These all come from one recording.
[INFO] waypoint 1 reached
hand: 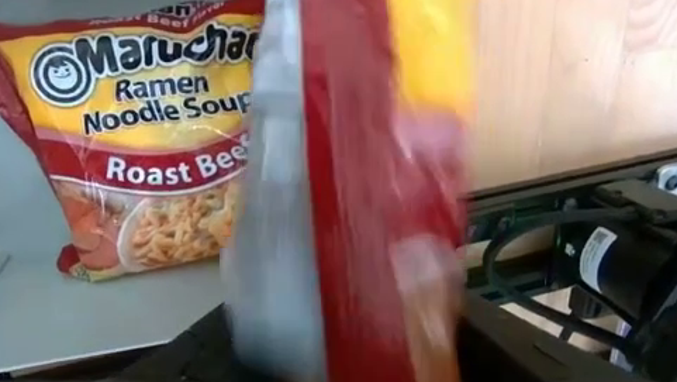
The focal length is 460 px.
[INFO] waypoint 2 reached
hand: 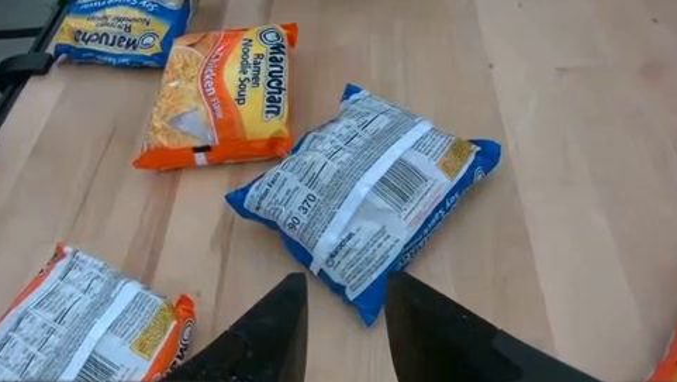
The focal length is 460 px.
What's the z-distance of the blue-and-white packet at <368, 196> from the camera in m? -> 0.253 m
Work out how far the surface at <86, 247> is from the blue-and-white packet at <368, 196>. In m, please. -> 0.195 m
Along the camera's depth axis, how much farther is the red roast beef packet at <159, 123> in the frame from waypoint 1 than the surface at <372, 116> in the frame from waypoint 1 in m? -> 0.111 m
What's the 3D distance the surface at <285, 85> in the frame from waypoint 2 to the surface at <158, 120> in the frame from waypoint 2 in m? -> 0.096 m
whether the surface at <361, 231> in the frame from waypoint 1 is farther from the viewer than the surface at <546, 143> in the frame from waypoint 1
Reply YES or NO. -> NO
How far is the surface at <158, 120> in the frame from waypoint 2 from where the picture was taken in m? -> 0.324 m
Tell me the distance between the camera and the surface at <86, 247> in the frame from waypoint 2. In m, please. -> 0.295 m
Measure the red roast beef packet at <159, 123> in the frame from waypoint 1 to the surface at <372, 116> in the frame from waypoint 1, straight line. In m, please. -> 0.135 m
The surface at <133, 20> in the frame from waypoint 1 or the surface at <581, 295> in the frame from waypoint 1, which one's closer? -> the surface at <133, 20> in the frame from waypoint 1
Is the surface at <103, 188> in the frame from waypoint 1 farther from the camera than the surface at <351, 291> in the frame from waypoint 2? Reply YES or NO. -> NO
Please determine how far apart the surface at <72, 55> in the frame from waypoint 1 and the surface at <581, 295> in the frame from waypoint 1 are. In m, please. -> 0.291 m
